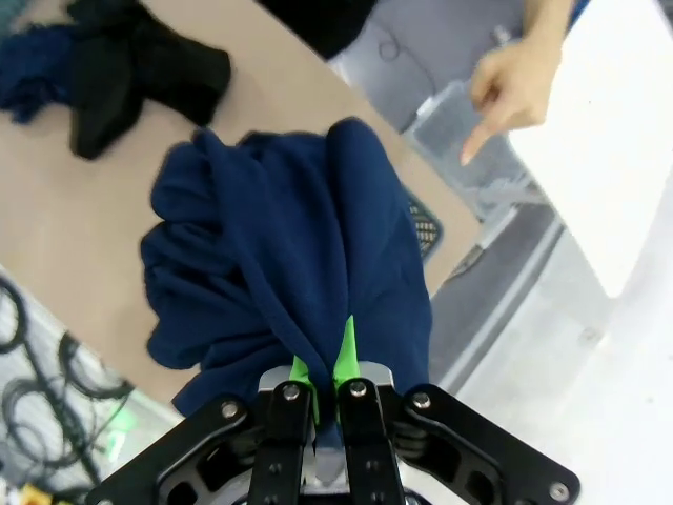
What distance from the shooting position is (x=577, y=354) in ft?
4.291

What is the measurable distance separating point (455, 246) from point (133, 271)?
1.784ft

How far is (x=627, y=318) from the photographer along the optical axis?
1.197 m

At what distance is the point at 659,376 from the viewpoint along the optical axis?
93.3 cm

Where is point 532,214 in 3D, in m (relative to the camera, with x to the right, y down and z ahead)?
(1.015, -0.242, 1.800)

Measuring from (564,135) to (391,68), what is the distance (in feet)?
3.313

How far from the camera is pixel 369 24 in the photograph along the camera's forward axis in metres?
1.466

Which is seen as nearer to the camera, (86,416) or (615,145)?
(86,416)

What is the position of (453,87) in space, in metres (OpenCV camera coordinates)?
(0.488, -0.719, 1.435)

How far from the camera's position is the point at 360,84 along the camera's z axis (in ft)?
4.890

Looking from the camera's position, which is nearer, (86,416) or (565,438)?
(86,416)

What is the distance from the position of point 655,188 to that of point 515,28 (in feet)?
4.383

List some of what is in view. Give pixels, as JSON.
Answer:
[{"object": "navy garment", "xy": [285, 241]}]

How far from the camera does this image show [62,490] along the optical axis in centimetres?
63.6

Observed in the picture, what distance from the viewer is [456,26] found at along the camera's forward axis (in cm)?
158.4

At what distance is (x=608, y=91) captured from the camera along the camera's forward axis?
29.93 inches

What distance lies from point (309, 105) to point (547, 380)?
55.25 inches

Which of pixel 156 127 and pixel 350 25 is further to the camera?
pixel 350 25
